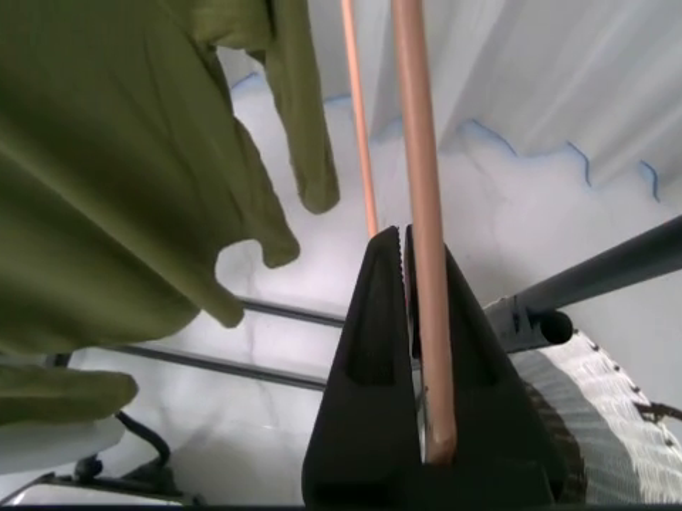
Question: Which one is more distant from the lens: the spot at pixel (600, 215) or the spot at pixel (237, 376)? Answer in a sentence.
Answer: Between the spot at pixel (237, 376) and the spot at pixel (600, 215), the one that lies farther from the camera is the spot at pixel (600, 215).

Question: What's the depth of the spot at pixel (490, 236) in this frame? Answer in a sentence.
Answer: Relative to the camera, the spot at pixel (490, 236) sits at a depth of 1.158 metres.

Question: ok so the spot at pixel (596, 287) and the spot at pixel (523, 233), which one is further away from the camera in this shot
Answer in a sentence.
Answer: Checking the spot at pixel (596, 287) against the spot at pixel (523, 233), the farther from the camera turns out to be the spot at pixel (523, 233).

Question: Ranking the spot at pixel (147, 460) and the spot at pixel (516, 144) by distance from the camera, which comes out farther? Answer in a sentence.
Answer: From the camera's viewpoint, the farther of the spot at pixel (147, 460) and the spot at pixel (516, 144) is the spot at pixel (516, 144).

